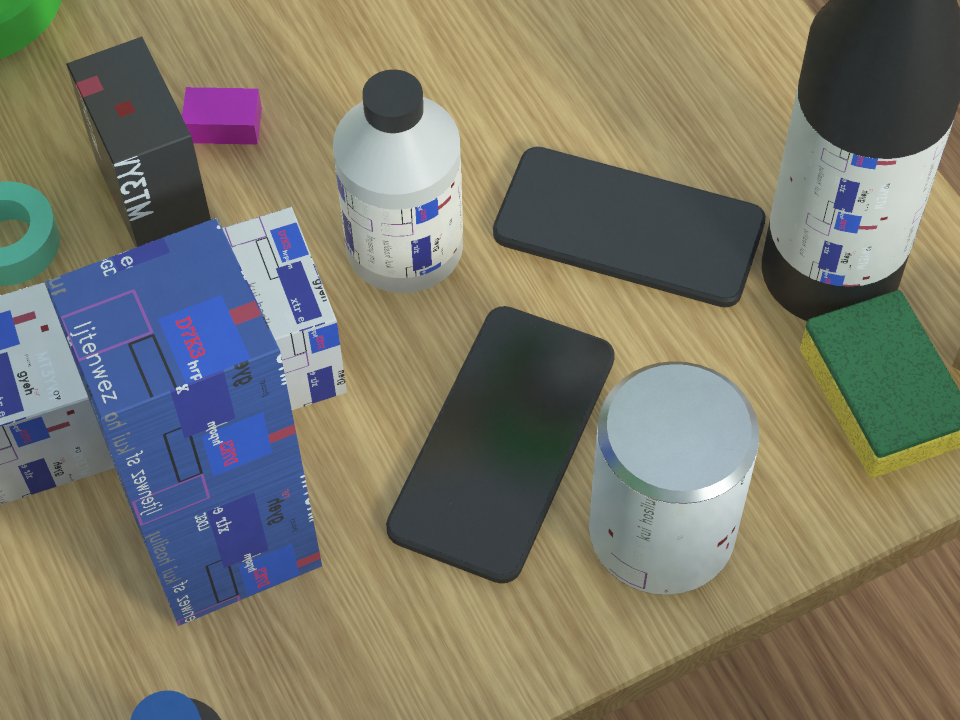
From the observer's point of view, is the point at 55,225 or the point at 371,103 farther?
the point at 55,225

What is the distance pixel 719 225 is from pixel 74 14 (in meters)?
0.410

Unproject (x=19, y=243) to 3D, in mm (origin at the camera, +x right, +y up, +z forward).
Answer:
(-251, 63, 1032)

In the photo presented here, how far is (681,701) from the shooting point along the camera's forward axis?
5.182 ft

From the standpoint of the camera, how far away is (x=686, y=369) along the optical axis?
0.882m

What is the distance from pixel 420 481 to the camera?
96.7 centimetres

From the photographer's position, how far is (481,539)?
0.950 meters

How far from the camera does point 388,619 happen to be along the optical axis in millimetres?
938

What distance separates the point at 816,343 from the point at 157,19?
17.47 inches

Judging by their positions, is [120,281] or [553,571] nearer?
[120,281]

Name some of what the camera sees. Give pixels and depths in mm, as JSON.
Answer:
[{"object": "box", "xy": [139, 141], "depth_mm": 981}, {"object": "block", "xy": [222, 115], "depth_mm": 1077}]

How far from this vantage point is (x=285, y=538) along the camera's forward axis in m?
0.910

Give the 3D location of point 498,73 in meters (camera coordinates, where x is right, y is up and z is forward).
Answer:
(0.011, 0.168, 1.113)

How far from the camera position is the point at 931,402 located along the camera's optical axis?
964 mm

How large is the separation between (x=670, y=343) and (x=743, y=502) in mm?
146

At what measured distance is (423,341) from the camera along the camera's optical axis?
3.346 ft

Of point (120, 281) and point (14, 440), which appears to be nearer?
point (120, 281)

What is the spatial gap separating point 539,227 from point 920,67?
0.263m
